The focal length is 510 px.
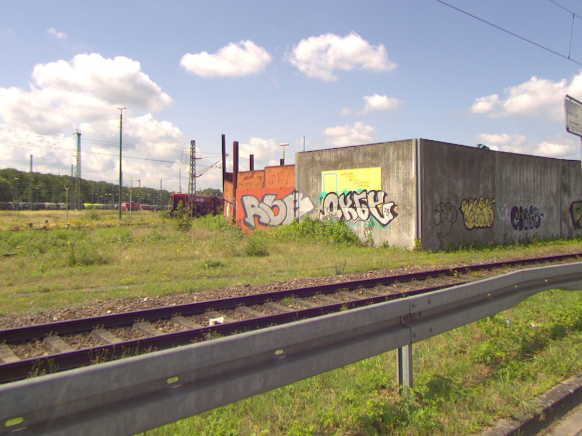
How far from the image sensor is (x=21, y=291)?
9.32 m

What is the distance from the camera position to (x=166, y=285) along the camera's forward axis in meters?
9.66

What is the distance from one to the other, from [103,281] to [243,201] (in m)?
15.6

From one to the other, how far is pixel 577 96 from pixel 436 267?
315 inches

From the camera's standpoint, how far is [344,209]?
21.1 meters

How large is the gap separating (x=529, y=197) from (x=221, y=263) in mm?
17255

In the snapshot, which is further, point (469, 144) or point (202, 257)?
point (469, 144)

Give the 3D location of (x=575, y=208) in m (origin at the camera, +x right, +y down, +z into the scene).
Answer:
(14.37, -0.46, 27.24)

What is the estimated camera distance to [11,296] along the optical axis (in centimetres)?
868

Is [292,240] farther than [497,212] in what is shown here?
No

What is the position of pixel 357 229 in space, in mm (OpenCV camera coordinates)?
(2620, 453, 20710)

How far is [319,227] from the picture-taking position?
21410 millimetres

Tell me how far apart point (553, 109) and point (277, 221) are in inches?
710

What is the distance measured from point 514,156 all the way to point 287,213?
10.4m

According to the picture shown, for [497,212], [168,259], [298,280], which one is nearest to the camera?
[298,280]

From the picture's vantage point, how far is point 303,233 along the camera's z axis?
21.8 m

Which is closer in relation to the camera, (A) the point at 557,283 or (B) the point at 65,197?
(A) the point at 557,283

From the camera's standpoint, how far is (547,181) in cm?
2563

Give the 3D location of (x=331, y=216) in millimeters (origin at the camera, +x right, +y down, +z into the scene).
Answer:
(1674, -45, 21537)

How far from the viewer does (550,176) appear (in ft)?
84.7

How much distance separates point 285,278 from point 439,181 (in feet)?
33.0

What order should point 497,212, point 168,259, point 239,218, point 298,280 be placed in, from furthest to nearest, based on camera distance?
point 239,218 → point 497,212 → point 168,259 → point 298,280

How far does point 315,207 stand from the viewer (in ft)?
73.1
